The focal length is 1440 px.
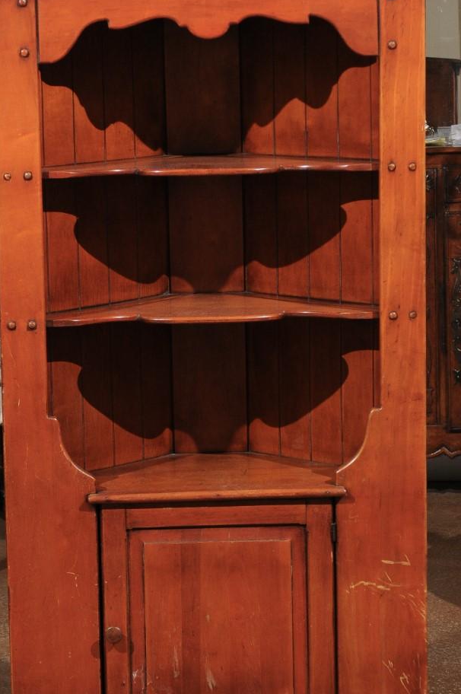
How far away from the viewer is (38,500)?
110 inches

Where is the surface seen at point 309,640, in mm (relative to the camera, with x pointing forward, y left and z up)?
(2830, -157, -580)

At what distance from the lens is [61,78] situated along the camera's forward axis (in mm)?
2921

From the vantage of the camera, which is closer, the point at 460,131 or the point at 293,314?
the point at 293,314

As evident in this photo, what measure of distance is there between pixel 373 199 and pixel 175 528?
77 cm

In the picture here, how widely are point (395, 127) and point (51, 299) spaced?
755 mm

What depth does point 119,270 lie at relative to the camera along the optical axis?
10.0 feet

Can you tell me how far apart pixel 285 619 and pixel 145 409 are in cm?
60

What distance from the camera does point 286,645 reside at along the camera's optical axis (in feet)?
9.31

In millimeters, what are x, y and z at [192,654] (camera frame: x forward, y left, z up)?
(2841, 75, -611)

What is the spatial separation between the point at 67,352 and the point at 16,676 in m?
0.67

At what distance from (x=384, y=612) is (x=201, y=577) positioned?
368 mm

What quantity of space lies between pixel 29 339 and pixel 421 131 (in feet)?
2.76

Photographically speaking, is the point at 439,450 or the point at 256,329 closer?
the point at 256,329

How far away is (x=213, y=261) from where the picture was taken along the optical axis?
316cm

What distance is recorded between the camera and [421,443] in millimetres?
2818

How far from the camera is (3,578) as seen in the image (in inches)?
178

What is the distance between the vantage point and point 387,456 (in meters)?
2.81

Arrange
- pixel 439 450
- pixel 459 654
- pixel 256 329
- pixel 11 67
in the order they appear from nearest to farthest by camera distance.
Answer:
pixel 11 67 → pixel 256 329 → pixel 459 654 → pixel 439 450

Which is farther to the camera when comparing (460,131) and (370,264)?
(460,131)

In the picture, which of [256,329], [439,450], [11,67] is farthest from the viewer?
[439,450]

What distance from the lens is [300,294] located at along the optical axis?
3070 millimetres

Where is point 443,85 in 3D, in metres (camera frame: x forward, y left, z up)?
(5.50, -0.81, 1.00)
